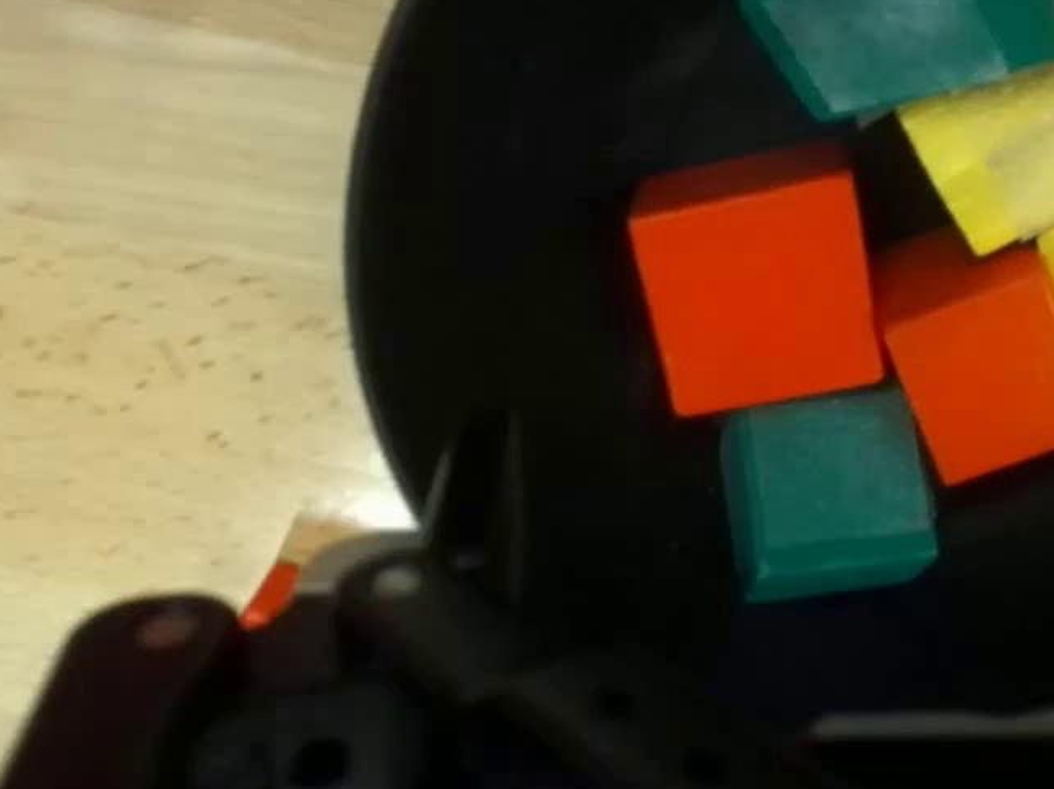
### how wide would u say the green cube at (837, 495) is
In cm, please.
3.6

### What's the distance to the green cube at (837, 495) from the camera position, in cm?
20.7

